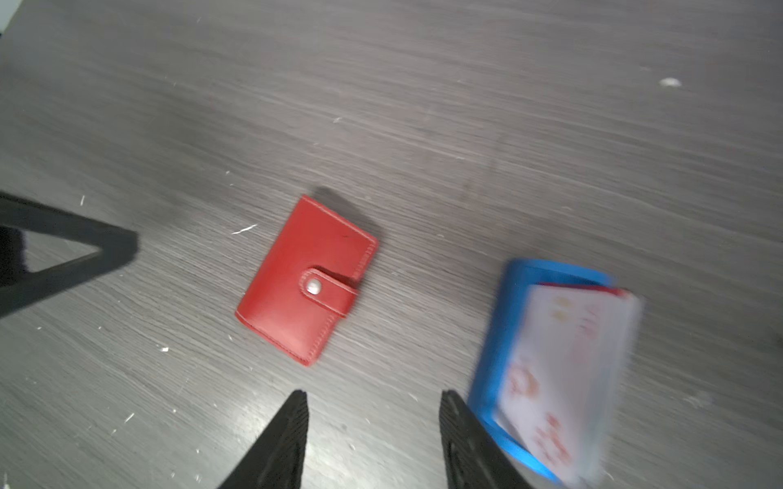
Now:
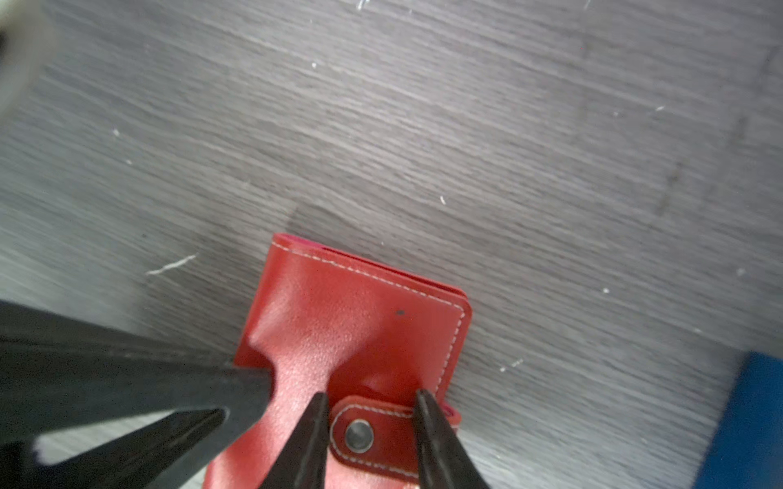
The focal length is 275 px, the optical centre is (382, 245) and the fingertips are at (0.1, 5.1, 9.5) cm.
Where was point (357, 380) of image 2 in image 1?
[318, 262]
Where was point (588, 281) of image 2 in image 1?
[432, 231]
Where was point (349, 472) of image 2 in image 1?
[307, 301]
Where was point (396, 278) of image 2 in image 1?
[346, 221]
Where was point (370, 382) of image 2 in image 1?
[324, 264]
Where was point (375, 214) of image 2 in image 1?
[338, 204]
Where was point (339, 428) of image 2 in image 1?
[306, 281]
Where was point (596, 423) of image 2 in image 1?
[438, 298]
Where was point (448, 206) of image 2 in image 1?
[370, 200]
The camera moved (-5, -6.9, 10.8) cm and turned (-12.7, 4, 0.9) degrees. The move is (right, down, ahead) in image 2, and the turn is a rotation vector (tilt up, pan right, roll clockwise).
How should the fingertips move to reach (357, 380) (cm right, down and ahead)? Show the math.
Match in image 1: (318, 262)
Lens distortion: small
Corrected for the turn = (318, 262) rotated by (12.7, -4, -0.9) degrees = (296, 202)
Parallax in y = 202 − 380 = -178 px
Pixels from centre = 202 − 245 = -43 px
Depth = (focal length × move down − pixels from centre × move ahead) / parallax = (275 × (-6.9) − (-43) × 10.8) / (-178) = (-1897.5 − (-464.4)) / (-178) = -1433.1 / (-178) = 8.1 cm
Right of the camera ≈ -0.7 cm
Down from the camera ≈ 3.7 cm
From the fingertips = (right, down, depth) − fingertips = (-0.7, 3.7, 8.1) − (0.1, 5.1, 9.5) = (-0.8, -1.4, -1.4) cm
Between the fingers? no
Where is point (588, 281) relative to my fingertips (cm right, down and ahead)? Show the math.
Match in image 1: (432, 231)
Lens distortion: small
Corrected for the turn = (432, 231) rotated by (12.7, -4, -0.9) degrees = (413, 168)
Parallax in x = 413 − 588 = -175 px
Pixels from centre = 413 − 382 = 31 px
Depth = (focal length × move right − pixels from centre × move ahead) / parallax = (275 × (-5) − 31 × 10.8) / (-175) = (-1375 − 334.8) / (-175) = -1709.8 / (-175) = 9.8 cm
Right of the camera = (x − centre x) × depth / focal length = (588 − 382) × 9.8 / 275 = 7.3 cm
Down from the camera = (y − centre y) × depth / focal length = (281 − 245) × 9.8 / 275 = 1.3 cm
From the fingertips = (right, down, depth) − fingertips = (7.3, 1.3, 9.8) − (0.1, 5.1, 9.5) = (7.2, -3.8, 0.3) cm
Between the fingers? no
